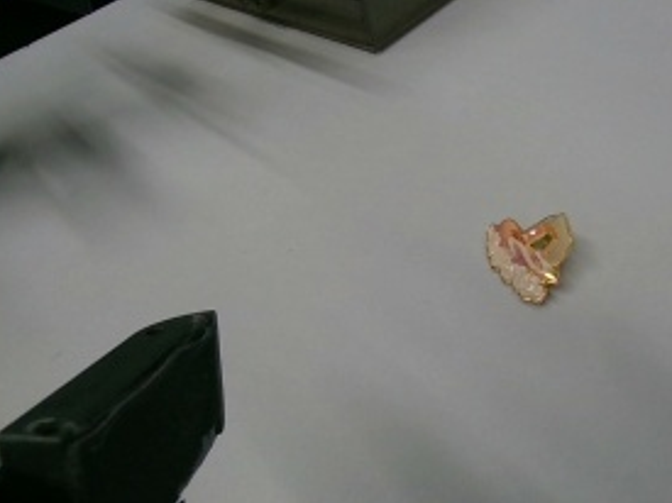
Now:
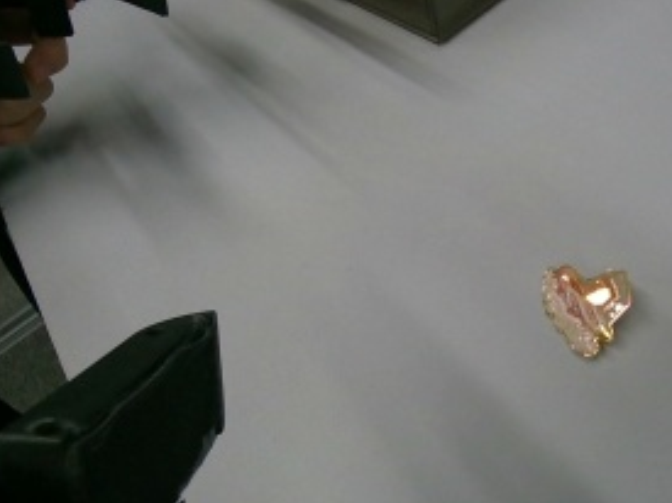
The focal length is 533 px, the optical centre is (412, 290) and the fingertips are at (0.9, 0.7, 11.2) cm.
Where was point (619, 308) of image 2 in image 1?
[562, 251]
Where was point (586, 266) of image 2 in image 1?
[526, 216]
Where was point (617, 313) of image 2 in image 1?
[560, 256]
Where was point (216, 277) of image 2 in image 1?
[151, 272]
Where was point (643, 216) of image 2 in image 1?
[580, 171]
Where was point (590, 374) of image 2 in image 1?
[538, 319]
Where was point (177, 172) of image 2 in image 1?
[109, 178]
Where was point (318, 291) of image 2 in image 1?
[258, 275]
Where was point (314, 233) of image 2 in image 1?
[252, 222]
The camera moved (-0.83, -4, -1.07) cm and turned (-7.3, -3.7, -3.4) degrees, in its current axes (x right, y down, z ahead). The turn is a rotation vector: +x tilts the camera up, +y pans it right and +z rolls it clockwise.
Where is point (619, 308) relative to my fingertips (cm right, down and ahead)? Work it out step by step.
Match in image 1: (562, 251)
Lens distortion: small
Without the rotation = (562, 251) rotated by (7.3, 3.7, 3.4) degrees = (607, 191)
Disparity in y = 191 - 308 = -117 px
Pixels from centre = 191 - 290 = -99 px
Depth = (focal length × move down - pixels from centre × move ahead) / disparity = (533 × (-4) - (-99) × (-1.07)) / (-117) = (-2132 - 105.93) / (-117) = -2237.93 / (-117) = 19.1 cm
Right of the camera = (x - centre x) × depth / focal length = (619 - 412) × 19.1 / 533 = 7.4 cm
Down from the camera = (y - centre y) × depth / focal length = (308 - 290) × 19.1 / 533 = 0.6 cm
Offset = (right, down, depth) - fingertips = (7.4, 0.6, 19.1) - (0.9, 0.7, 11.2) = (6.5, -0.1, 7.9) cm
Between the fingers? no
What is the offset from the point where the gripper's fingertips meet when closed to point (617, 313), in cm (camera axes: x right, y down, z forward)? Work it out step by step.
Match in image 1: (560, 256)
Lens distortion: small
Without the rotation = (560, 256) rotated by (7.3, 3.7, 3.4) degrees = (604, 196)
Disparity in y = 196 - 313 = -117 px
Pixels from centre = 196 - 290 = -94 px
Depth = (focal length × move down - pixels from centre × move ahead) / disparity = (533 × (-4) - (-94) × (-1.07)) / (-117) = (-2132 - 100.58) / (-117) = -2232.58 / (-117) = 19.1 cm
Right of the camera = (x - centre x) × depth / focal length = (617 - 412) × 19.1 / 533 = 7.3 cm
Down from the camera = (y - centre y) × depth / focal length = (313 - 290) × 19.1 / 533 = 0.8 cm
Offset = (right, down, depth) - fingertips = (7.3, 0.8, 19.1) - (0.9, 0.7, 11.2) = (6.4, 0.1, 7.9) cm
Between the fingers? no
